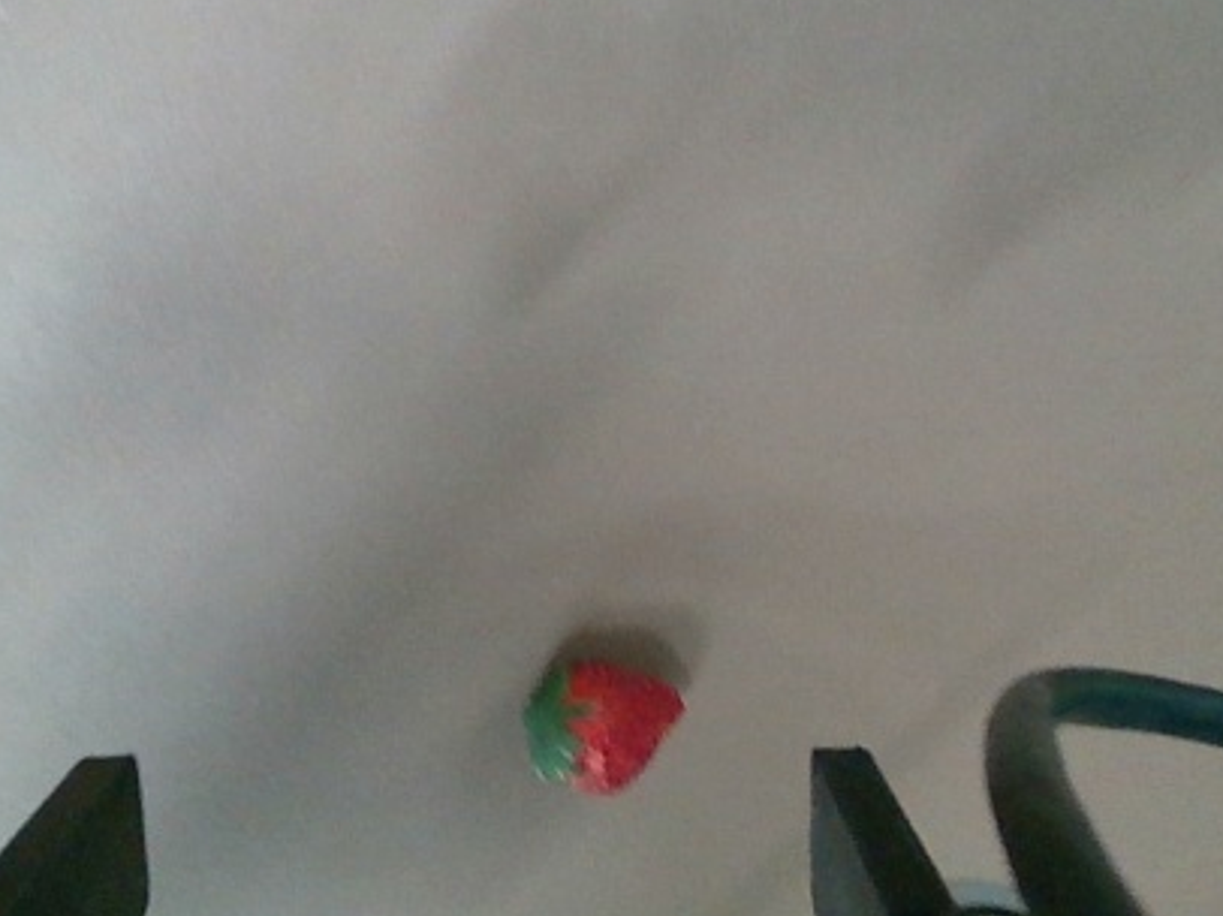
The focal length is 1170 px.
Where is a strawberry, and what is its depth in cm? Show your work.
Pixel: (597, 715)
Edge pixels: (532, 703), (654, 748)
Span in pixels = sqrt((654 - 532)^2 + (748 - 703)^2) = 130 px
Real span ≈ 3.1 cm
Distance from the camera = focal length * real span / span in pixels = 1170 * 3.1 / 130 = 27.9 cm
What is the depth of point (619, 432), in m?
0.27
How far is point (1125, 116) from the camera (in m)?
0.25
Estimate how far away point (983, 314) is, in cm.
26.2
